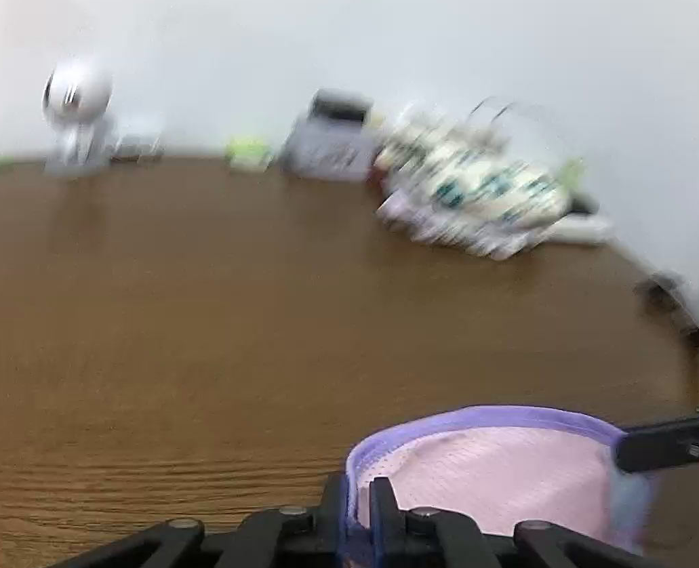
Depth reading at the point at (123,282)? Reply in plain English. The camera sees the point at (123,282) at a depth of 34.0 cm.
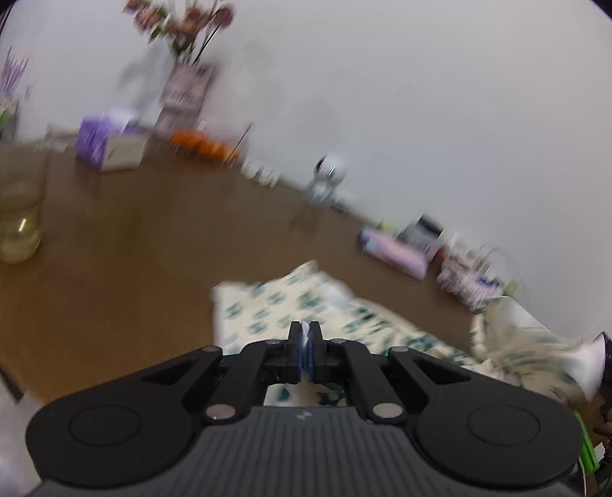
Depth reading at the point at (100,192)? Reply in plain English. The camera sees the point at (100,192) at a depth of 35.7 cm.
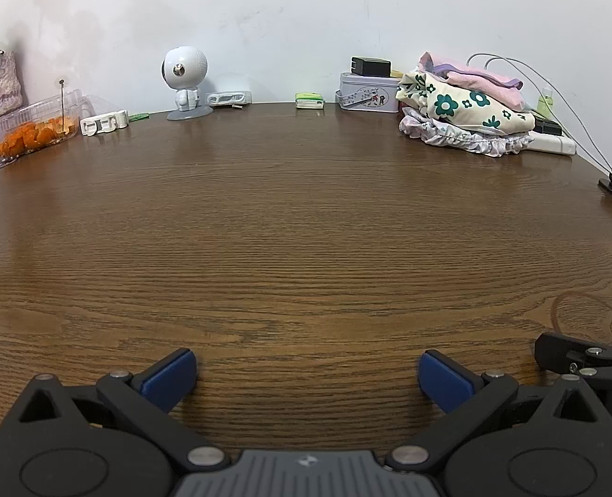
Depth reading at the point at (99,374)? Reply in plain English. The camera sees the point at (99,374) at a depth of 14.6 cm.
